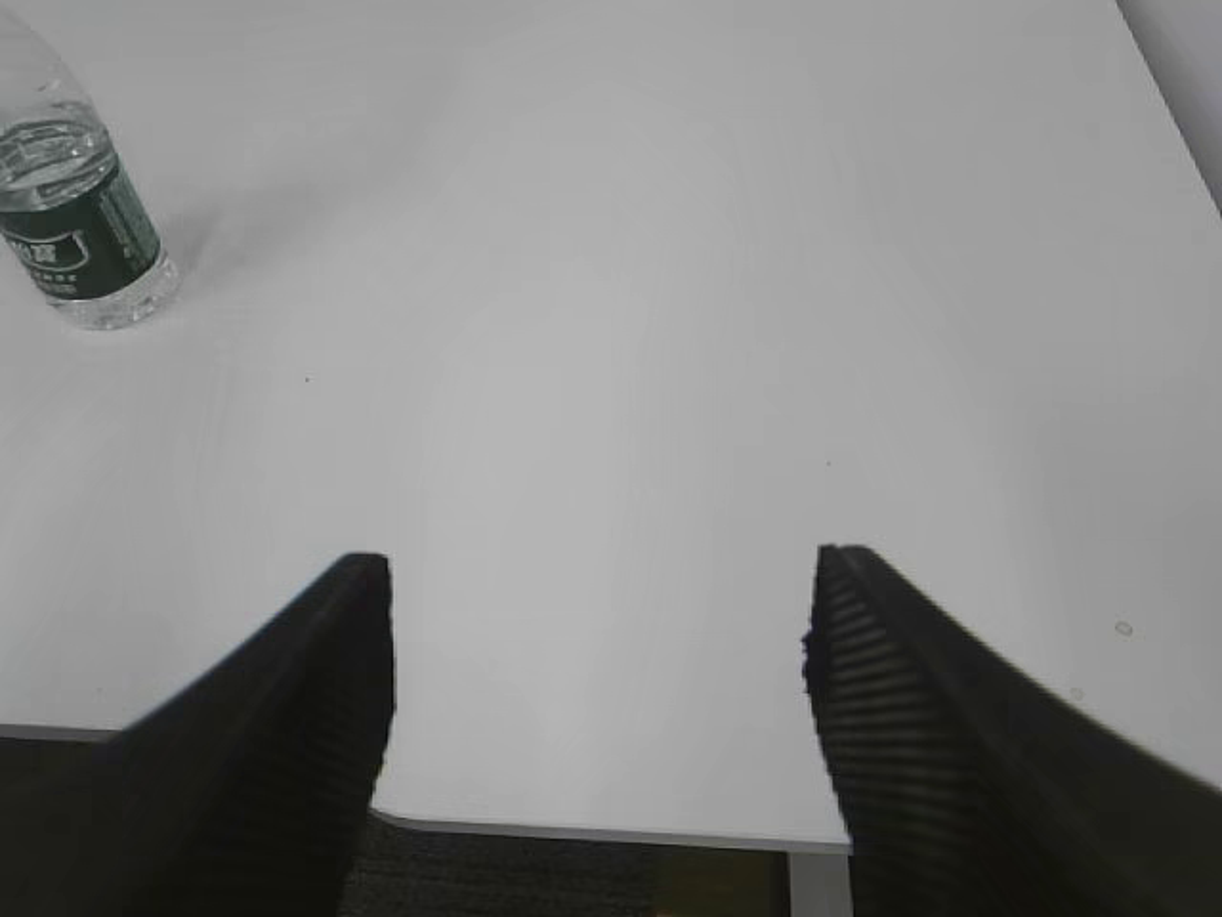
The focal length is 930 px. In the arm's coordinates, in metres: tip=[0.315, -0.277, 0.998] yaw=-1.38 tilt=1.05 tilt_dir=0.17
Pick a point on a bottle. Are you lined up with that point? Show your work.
Bottle: at (73, 220)
Where the gripper would land if lowered vertically: (574, 912)
Gap right in the picture ≈ -0.206 m
Gap up in the picture ≈ 0.249 m
Picture right, in the arm's axes = (cos(yaw), sin(yaw)) = (cos(-1.38), sin(-1.38)) = (0.190, -0.982)
Picture up, in the arm's axes = (-sin(yaw), cos(yaw)) = (0.982, 0.190)
Move = gap right * picture right + gap up * picture up = -0.206 * (0.190, -0.982) + 0.249 * (0.982, 0.190) = (0.205, 0.250) m
Target = tip + move = (0.315, -0.277) + (0.205, 0.250) = (0.520, -0.027) m
Length of the move = sqrt(0.205^2 + 0.250^2) = 0.323 m
Lined up (within 0.02 m)? 0.323 >= 0.02, so no
